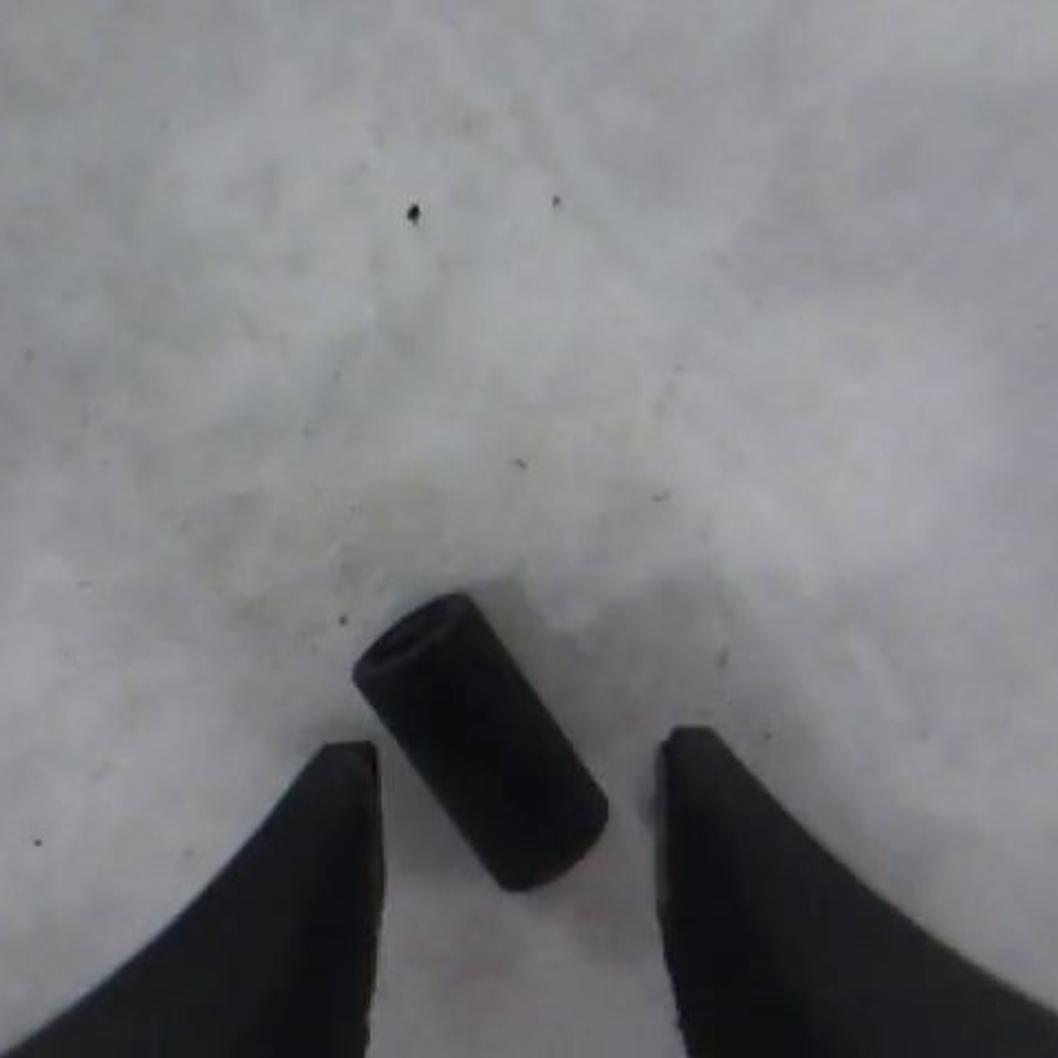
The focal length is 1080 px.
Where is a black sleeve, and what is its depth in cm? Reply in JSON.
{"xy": [483, 739], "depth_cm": 13.1}
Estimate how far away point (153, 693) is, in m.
0.15
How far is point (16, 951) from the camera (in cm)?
15.9
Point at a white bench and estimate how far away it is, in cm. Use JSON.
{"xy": [856, 331], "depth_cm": 13.5}
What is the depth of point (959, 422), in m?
0.14
